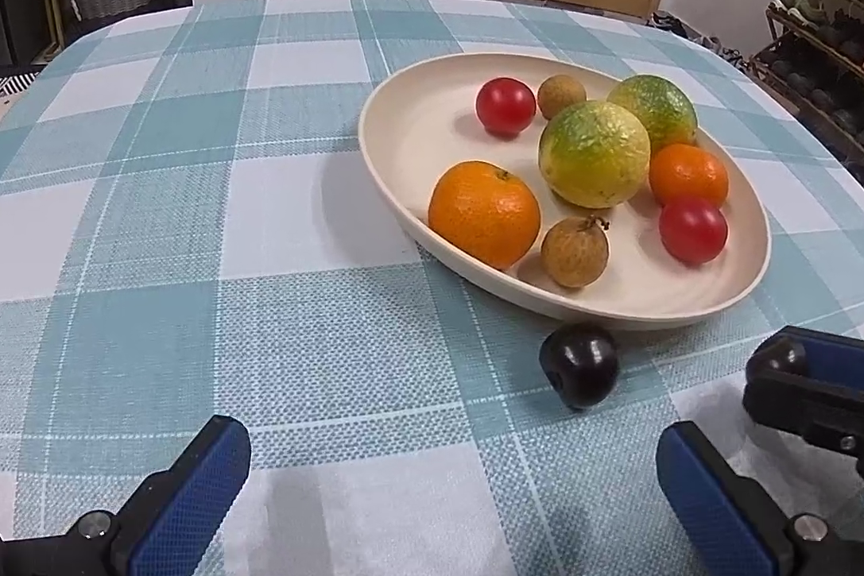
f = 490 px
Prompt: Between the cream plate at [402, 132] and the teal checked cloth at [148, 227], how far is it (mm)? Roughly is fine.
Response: 156 millimetres.

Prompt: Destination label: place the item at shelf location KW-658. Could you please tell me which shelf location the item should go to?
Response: Shelf location KW-658.

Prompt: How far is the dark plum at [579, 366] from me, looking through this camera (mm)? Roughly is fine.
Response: 177 millimetres.

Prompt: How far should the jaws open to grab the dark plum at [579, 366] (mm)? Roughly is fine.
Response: 30 millimetres.

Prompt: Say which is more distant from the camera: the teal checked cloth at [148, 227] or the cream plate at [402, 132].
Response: The cream plate.

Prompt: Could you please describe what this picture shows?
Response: A cream plate of mixed round fruits sits on a teal and white checked tablecloth, with shiny dark round fruit beside it and black-and-blue gripper fingers at the edges.

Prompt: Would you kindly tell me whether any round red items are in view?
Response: Yes, there are.

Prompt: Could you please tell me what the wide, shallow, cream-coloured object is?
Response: It is a plate holding several pieces of fruit.

